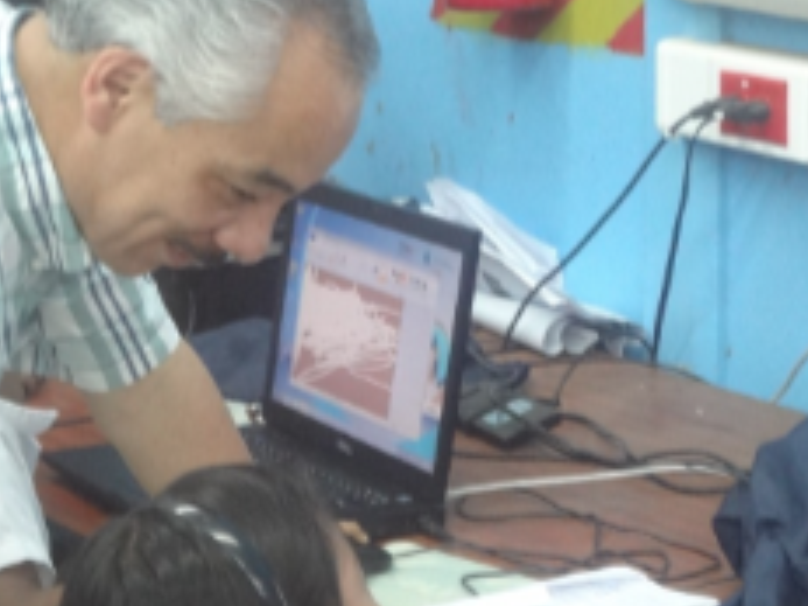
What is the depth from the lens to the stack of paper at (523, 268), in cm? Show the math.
Opposite edges: (423, 204), (640, 357)
Real size across the view ≈ 33.6 cm
Apparent size = √((640 − 423)² + (357 − 204)²) = 266 px
Focal length ≈ 2150 px
Depth = focal length × real size ÷ apparent size = 2150 × 33.6 ÷ 266 = 271.6 cm
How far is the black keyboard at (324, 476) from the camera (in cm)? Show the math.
Opposite edges: (241, 431), (384, 508)
Real size across the view ≈ 17.0 cm
Apparent size = √((384 − 241)² + (508 − 431)²) = 162 px
Depth = focal length × real size ÷ apparent size = 2150 × 17.0 ÷ 162 = 225.6 cm
